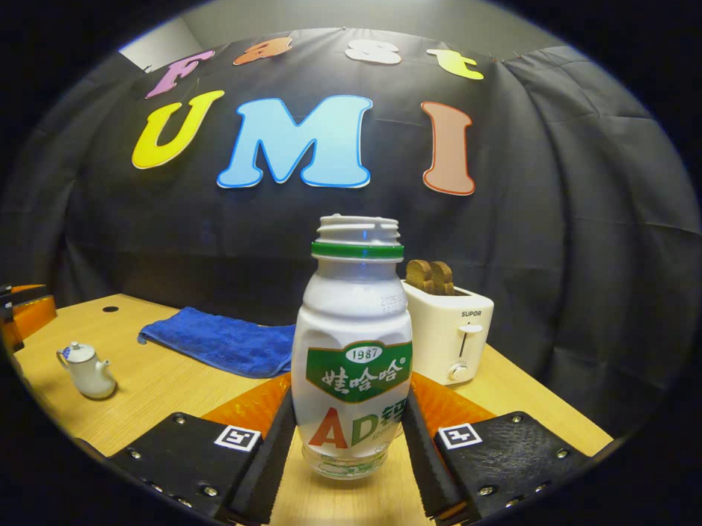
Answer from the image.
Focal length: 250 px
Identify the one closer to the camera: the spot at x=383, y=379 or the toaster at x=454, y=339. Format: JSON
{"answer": "spot at x=383, y=379"}
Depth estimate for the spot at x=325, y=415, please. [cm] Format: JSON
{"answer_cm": 8.1}
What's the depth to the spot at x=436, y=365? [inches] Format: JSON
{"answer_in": 11.5}
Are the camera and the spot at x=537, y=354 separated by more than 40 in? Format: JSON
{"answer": false}
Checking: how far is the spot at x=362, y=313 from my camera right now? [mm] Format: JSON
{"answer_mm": 79}
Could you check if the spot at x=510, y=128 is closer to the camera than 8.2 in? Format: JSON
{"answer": false}
